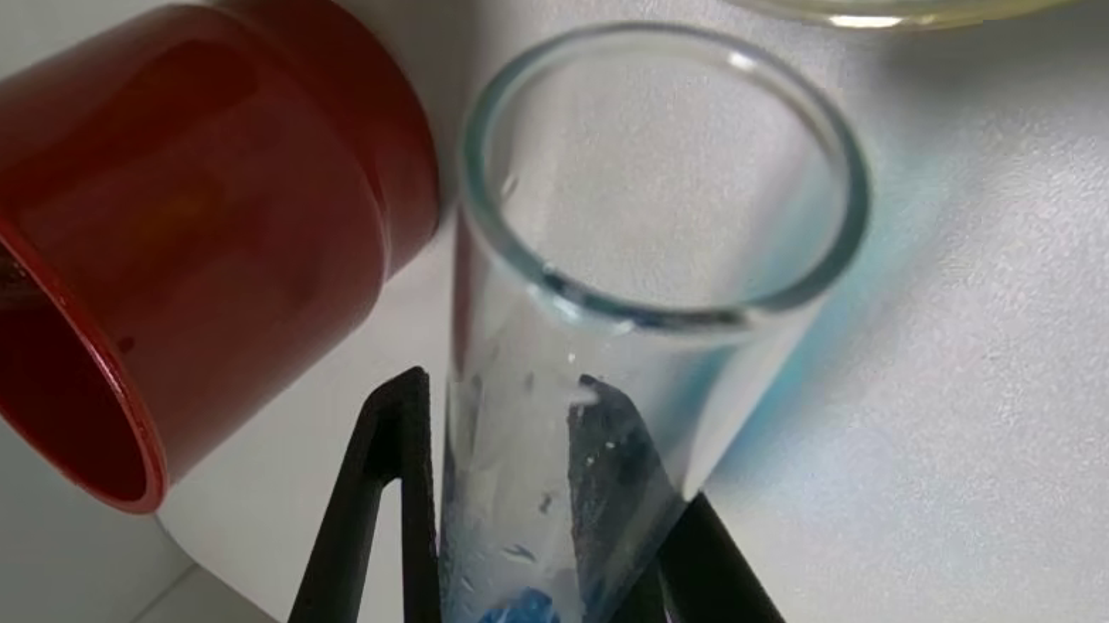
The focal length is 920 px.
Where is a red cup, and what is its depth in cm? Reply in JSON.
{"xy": [190, 167], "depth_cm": 15.8}
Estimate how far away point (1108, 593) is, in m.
0.16
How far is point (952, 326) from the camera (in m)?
0.15
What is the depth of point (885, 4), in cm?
8.7
